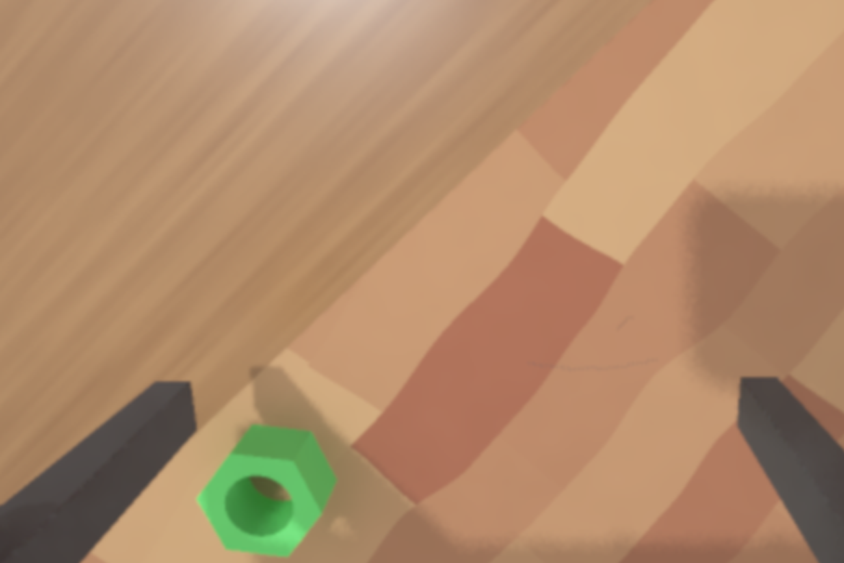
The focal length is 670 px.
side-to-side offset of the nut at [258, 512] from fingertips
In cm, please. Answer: left by 5.4 centimeters
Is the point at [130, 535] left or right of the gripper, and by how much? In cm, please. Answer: left by 9.1 centimeters
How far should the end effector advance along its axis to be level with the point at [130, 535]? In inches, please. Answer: 1.1 inches
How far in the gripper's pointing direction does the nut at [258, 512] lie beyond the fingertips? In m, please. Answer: 0.022 meters
